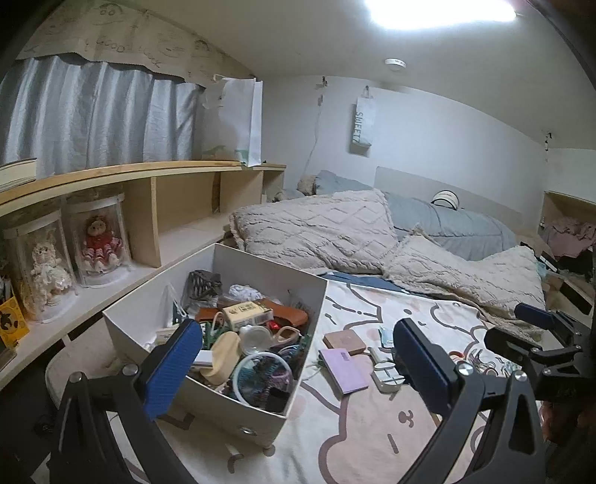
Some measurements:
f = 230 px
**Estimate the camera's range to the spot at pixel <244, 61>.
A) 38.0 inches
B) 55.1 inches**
A

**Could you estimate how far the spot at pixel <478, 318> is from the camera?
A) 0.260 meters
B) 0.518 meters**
B

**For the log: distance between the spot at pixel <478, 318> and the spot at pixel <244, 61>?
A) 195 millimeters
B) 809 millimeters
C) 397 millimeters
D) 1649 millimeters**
D

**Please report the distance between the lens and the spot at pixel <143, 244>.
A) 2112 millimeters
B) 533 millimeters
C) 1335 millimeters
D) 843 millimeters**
B

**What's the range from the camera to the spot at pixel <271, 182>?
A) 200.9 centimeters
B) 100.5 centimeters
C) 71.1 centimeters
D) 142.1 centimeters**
D

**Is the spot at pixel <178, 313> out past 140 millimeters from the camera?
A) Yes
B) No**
A

